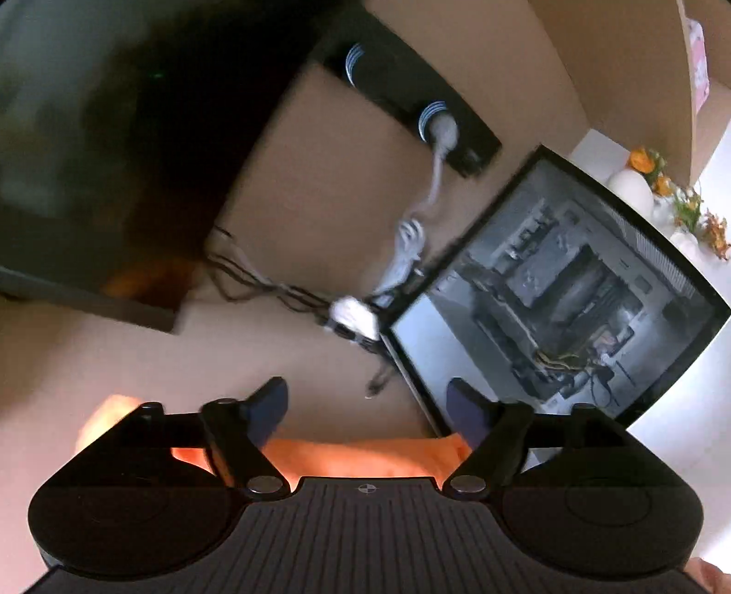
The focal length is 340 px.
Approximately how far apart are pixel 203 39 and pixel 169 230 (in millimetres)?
117

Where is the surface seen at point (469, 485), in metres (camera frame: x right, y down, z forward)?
(0.021, 0.037, 0.059)

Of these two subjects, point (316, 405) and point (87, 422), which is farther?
point (316, 405)

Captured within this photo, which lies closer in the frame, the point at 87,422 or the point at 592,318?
the point at 87,422

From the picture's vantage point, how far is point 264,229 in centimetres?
44.4

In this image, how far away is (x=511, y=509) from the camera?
50mm

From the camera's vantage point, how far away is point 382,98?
0.369m

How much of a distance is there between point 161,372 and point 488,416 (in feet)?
0.972

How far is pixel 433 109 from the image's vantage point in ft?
1.264

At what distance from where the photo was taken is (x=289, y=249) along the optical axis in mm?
483

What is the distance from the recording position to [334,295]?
0.581m

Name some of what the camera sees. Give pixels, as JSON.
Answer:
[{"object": "orange strip", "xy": [356, 458]}]

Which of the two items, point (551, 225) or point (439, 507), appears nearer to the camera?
point (439, 507)

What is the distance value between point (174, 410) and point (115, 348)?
84 mm

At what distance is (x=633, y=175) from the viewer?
37.4 centimetres

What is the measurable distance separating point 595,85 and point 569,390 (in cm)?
49.9

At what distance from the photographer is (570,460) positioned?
61 mm

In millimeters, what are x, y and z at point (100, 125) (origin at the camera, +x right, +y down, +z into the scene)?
(-141, -93, 127)
